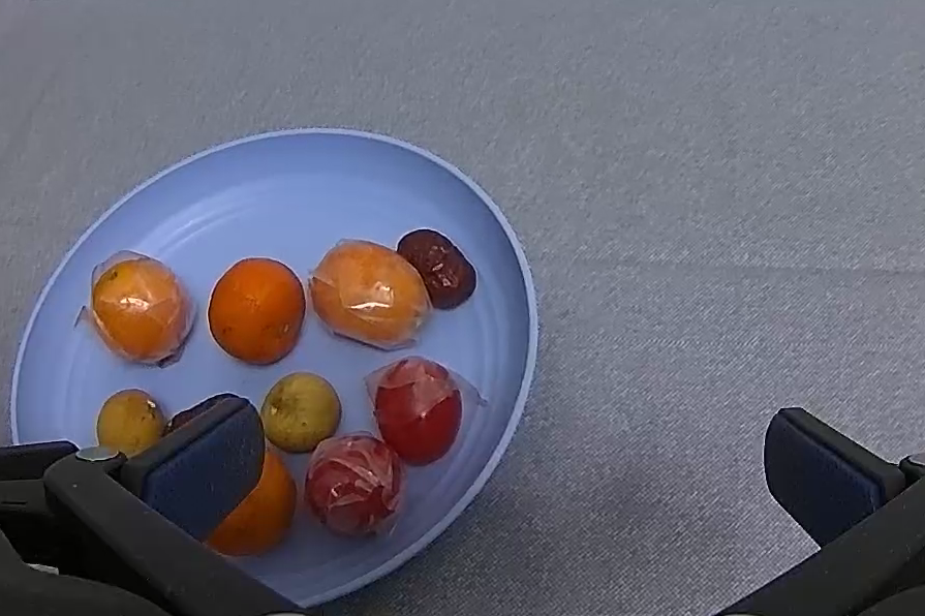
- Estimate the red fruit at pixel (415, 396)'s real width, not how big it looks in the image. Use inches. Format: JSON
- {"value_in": 1.1}
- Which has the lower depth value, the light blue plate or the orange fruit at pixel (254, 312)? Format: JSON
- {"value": "orange fruit"}
